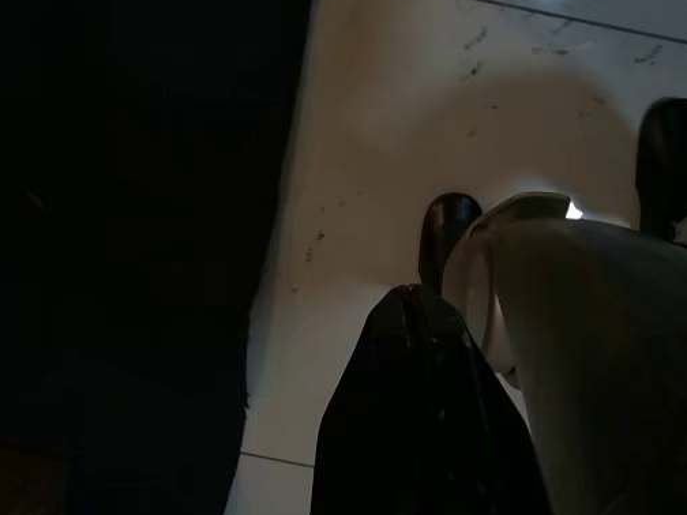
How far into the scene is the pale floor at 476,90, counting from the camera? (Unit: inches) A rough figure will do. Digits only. 22
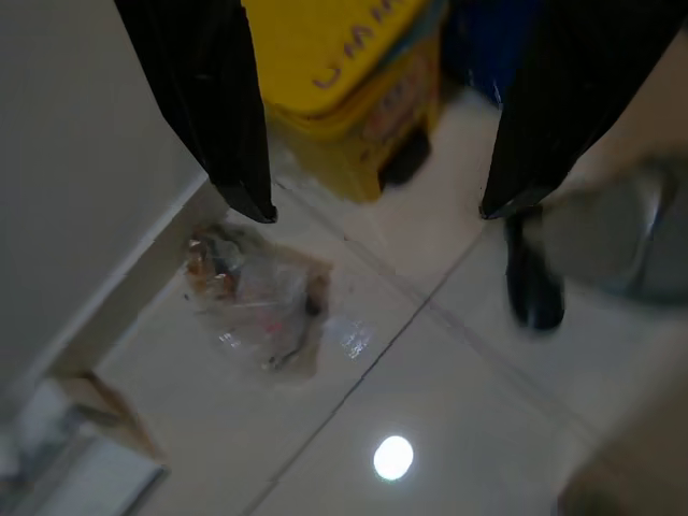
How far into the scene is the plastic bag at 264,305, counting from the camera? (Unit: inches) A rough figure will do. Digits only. 23
